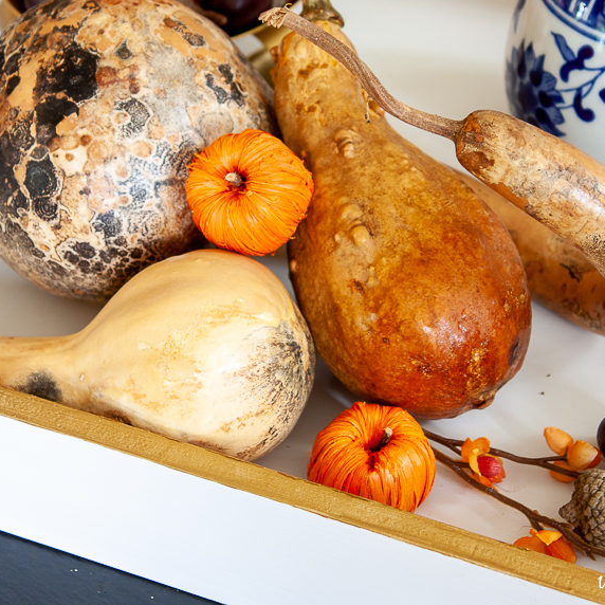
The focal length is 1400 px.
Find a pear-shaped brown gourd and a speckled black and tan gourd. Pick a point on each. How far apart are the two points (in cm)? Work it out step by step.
Pear-shaped brown gourd: at (392, 245), depth: about 44.4 cm
Speckled black and tan gourd: at (99, 135), depth: about 45.4 cm
Difference in the image plane: about 10.1 cm
Depth difference = 45.4 - 44.4 = 1.0 cm
Distance = sqrt(difference in the image plane^2 + depth difference^2) = sqrt(10.1^2 + 1.0^2) = 10.1 cm
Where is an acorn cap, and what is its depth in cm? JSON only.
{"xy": [593, 507], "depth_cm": 42.5}
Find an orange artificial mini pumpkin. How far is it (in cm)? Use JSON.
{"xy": [248, 191], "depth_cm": 44.9}
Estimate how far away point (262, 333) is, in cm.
43.2
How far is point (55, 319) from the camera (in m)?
0.505
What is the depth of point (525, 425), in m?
0.474
